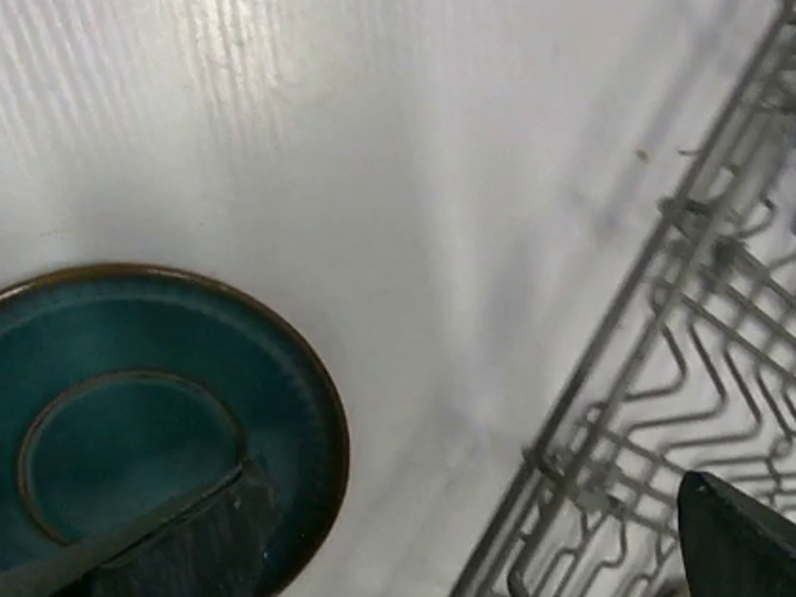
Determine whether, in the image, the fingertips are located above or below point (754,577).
Above.

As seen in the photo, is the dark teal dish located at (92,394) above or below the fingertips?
Above.

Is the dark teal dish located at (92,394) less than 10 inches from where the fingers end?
Yes.

